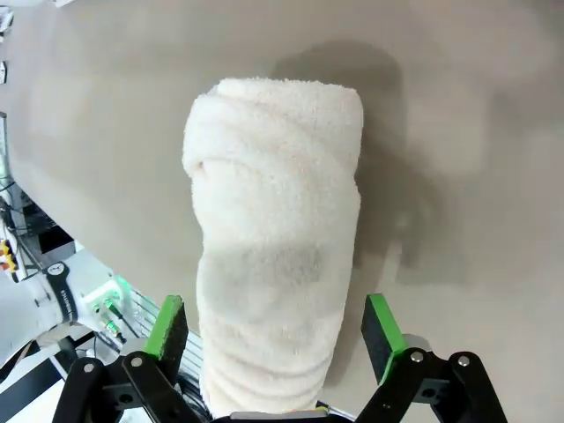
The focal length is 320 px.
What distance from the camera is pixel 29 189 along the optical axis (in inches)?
17.57

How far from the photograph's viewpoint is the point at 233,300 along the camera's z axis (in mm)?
126

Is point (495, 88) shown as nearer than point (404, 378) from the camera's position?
No

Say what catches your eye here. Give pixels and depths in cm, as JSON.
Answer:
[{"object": "towel", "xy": [275, 237], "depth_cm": 11.5}]

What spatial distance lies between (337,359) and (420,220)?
0.368 ft

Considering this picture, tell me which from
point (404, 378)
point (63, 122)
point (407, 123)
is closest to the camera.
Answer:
point (404, 378)

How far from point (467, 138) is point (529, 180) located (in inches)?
1.41

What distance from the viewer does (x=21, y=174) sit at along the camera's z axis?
0.460m

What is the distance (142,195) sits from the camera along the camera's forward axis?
0.257m

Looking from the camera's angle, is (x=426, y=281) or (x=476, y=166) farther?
(x=426, y=281)

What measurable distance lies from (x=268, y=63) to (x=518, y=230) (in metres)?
0.157

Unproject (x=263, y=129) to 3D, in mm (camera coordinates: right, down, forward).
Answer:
(-7, -30, 106)

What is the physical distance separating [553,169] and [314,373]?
15.5cm

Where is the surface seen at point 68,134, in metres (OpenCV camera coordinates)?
(-0.251, -0.097, 0.308)

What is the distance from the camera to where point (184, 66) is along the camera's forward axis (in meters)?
0.195

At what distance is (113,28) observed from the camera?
0.729 feet

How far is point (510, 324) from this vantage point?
135 mm

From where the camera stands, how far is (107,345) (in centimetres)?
74.3
